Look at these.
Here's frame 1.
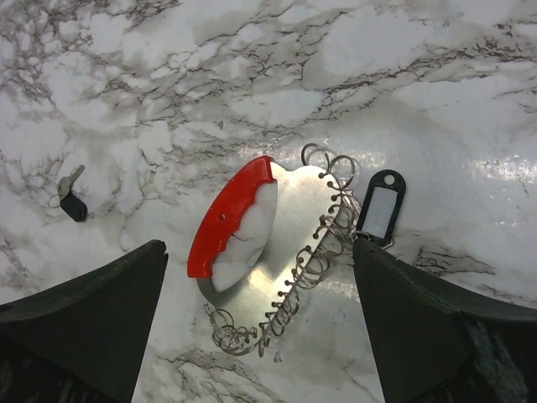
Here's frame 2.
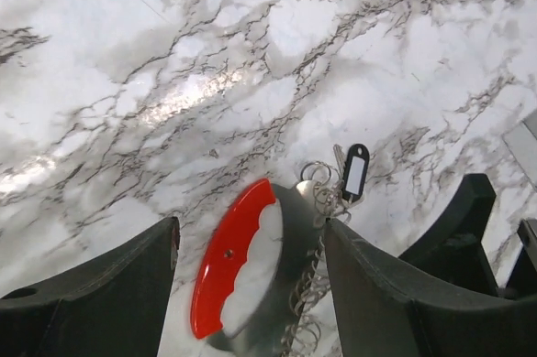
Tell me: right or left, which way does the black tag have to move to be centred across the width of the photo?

left

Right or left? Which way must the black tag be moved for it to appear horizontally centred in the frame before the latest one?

left

